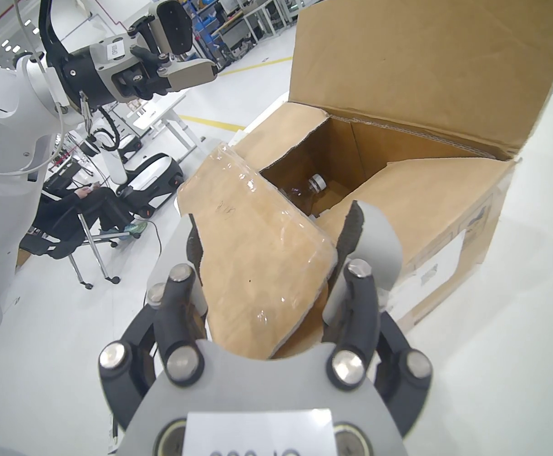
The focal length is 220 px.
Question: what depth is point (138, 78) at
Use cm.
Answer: Its depth is about 19 cm.

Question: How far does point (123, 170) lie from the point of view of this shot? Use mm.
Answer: 1911 mm, roughly.

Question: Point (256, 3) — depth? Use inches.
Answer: About 144 in.

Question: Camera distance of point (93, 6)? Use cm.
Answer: The depth is 470 cm.

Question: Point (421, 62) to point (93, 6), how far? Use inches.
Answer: Somewhere around 347 in.

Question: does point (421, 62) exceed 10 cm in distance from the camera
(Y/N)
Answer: Y.

